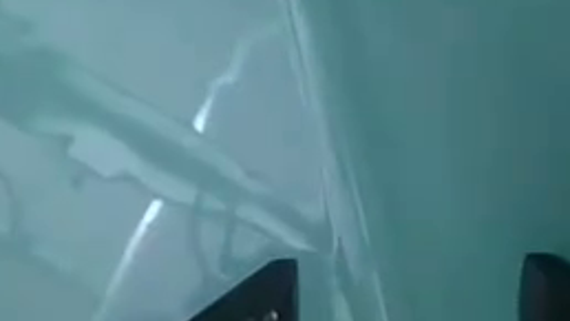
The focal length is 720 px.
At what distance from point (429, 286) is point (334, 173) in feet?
0.15

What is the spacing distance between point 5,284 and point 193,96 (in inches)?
2.73

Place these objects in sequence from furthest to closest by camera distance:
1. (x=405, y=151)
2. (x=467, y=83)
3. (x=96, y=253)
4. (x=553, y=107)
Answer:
1. (x=96, y=253)
2. (x=405, y=151)
3. (x=467, y=83)
4. (x=553, y=107)

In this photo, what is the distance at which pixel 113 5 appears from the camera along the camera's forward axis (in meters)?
0.20

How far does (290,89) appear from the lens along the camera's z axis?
0.655 feet

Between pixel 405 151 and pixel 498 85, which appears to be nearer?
pixel 498 85

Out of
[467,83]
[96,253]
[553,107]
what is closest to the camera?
[553,107]

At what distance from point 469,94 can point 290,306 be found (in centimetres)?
5.7

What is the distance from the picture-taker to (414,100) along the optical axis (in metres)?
0.15

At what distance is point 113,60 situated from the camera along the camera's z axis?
20.2cm

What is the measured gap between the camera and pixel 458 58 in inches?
5.06

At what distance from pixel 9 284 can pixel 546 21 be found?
0.498ft

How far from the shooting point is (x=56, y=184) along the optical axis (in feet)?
0.64

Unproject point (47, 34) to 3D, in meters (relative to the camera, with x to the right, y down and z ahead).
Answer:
(-0.065, -0.035, 0.203)

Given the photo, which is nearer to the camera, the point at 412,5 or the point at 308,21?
the point at 412,5

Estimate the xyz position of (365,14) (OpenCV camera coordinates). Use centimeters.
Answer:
(2.0, -3.5, 17.2)

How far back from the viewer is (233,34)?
203 mm

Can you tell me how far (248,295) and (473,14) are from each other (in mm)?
63

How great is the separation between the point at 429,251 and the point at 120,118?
0.09 metres

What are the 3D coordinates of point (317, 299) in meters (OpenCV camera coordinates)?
(0.009, 0.037, 0.189)

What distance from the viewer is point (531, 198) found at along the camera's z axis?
11.0 cm

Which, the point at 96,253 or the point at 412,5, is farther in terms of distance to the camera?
the point at 96,253

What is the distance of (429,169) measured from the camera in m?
0.15
